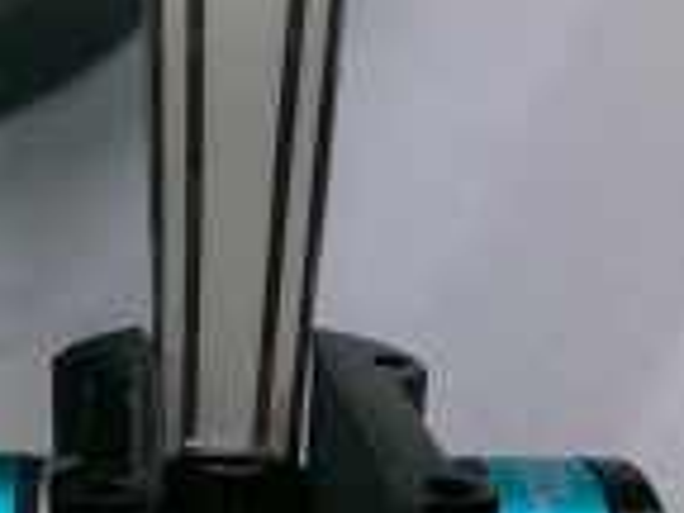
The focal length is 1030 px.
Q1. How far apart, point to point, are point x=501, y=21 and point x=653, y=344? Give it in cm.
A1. about 5.2 centimeters

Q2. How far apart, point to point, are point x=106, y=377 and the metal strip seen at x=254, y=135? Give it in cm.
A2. about 2.5 centimeters

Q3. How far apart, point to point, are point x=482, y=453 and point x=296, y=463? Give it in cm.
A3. about 6.5 centimeters

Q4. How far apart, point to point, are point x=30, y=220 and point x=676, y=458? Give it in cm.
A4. about 9.9 centimeters

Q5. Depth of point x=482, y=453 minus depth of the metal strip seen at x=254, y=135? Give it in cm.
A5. about 6.9 centimeters

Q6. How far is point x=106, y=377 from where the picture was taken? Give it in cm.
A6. about 9.0 centimeters

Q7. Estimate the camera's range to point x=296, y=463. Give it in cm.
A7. about 9.2 centimeters

